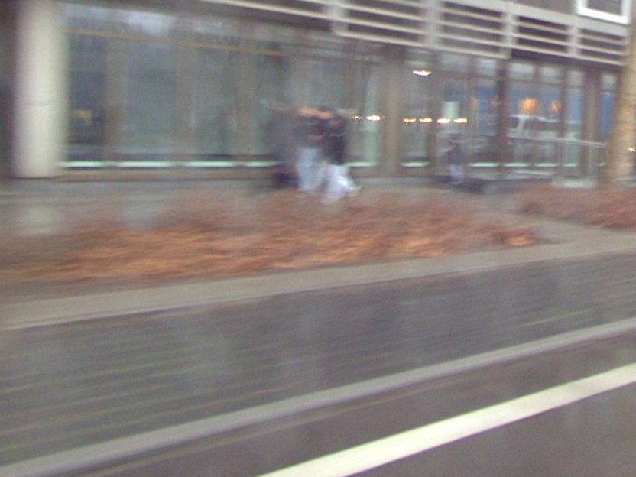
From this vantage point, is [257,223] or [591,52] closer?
[257,223]

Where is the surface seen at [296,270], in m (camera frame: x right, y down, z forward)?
(-0.20, 0.30, 7.87)

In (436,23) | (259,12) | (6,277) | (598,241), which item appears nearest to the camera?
(6,277)

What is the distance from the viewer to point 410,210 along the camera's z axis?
9.92 m

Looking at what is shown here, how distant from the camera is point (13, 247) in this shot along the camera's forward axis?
7928 millimetres

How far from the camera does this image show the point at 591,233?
10.5 metres

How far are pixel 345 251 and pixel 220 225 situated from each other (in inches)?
68.0

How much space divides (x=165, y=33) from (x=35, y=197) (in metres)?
5.17

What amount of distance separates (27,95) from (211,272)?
7.03 m

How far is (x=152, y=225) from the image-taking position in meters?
9.20

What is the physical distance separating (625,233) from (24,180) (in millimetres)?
9566

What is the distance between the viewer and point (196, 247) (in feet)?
26.7

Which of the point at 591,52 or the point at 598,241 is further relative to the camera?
the point at 591,52

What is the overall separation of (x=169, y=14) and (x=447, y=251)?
831cm

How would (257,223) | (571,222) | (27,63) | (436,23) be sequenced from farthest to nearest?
(436,23) → (27,63) → (571,222) → (257,223)

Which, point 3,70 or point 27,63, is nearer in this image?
point 27,63

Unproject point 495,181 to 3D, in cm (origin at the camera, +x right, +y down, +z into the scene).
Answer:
(396, -119, 1657)

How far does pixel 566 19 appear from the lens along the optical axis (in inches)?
716

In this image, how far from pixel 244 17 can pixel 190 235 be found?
23.4 ft

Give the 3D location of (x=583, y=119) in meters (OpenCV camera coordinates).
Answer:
(7.71, -3.27, 21.04)

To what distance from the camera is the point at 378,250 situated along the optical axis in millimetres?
8635

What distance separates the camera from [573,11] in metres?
18.5

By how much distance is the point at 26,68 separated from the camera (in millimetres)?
12825
